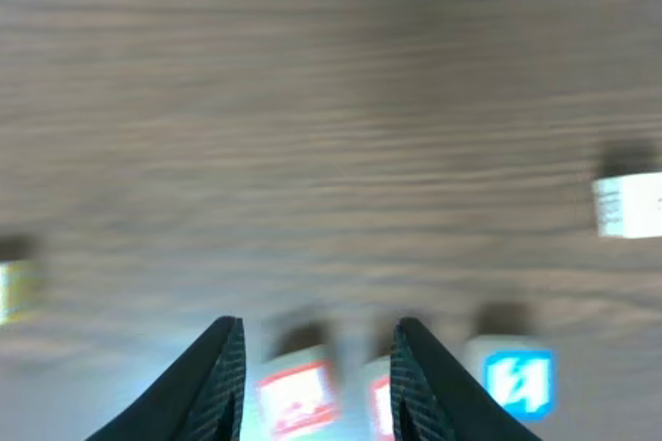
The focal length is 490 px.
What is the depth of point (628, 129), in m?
0.28
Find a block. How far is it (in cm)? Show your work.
Location: (646, 204)
Edge pixels: (642, 173), (648, 236)
Apparent size = sqrt((648 - 642)^2 + (236 - 173)^2) = 63 px
Real size: about 3.1 cm
Depth = focal length * real size / apparent size = 490 * 3.1 / 63 = 24.1 cm
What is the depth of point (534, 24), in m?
0.28
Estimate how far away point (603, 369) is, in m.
0.26
